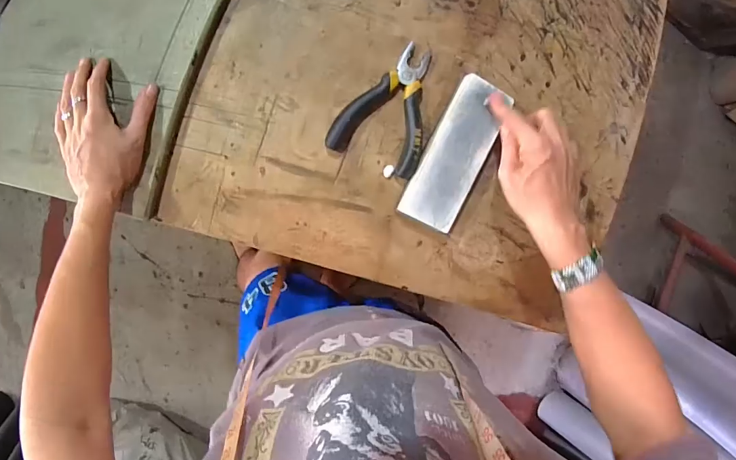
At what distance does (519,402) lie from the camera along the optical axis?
1416mm

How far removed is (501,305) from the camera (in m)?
0.51

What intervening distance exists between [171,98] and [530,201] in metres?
0.39

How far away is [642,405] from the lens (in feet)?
0.91

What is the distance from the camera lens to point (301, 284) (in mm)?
628

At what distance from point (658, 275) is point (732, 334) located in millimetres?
442

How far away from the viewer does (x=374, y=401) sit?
0.867ft

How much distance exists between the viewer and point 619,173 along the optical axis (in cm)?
50.1

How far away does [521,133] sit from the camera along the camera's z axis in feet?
1.29

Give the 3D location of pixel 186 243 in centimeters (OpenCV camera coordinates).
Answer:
(-56.6, 2.4, 121.4)

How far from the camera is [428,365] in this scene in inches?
13.47

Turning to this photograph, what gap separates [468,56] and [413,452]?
1.403 ft

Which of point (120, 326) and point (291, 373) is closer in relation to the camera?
point (291, 373)

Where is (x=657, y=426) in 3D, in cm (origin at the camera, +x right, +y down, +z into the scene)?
(24.9, 15.7, 26.3)

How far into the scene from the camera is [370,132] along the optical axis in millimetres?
462

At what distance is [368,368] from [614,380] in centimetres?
21.8

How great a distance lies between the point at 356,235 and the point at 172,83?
27.5 centimetres

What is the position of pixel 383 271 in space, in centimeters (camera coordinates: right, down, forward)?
(1.8, 4.9, 48.6)

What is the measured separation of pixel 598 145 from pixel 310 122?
37.0 centimetres
